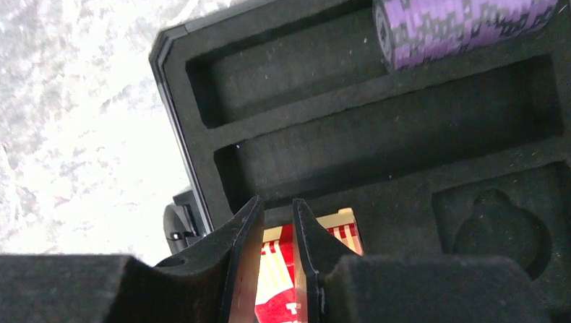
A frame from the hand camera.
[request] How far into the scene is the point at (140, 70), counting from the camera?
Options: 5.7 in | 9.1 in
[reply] 9.1 in
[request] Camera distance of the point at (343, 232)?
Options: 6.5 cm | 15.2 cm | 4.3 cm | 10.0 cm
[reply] 15.2 cm
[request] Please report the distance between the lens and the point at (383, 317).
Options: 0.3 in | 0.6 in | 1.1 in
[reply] 1.1 in
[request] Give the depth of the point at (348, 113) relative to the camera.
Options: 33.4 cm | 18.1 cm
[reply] 18.1 cm
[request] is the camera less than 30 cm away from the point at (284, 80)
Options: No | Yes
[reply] Yes
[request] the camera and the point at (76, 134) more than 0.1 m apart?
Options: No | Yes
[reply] Yes
